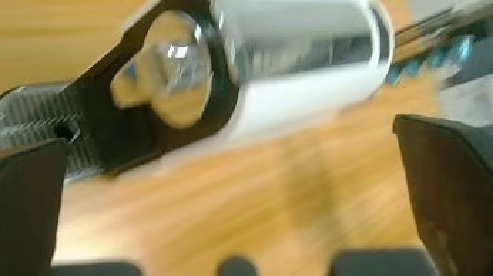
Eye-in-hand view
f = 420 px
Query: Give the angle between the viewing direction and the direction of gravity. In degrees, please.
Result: 47 deg
